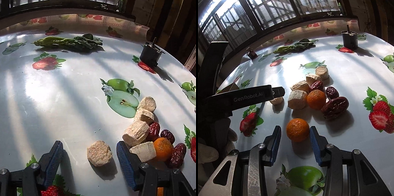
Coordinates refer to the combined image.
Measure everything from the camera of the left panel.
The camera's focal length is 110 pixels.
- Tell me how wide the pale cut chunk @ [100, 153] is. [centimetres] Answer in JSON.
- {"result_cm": 2.6}
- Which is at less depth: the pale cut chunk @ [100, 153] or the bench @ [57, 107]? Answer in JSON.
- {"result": "pale cut chunk"}
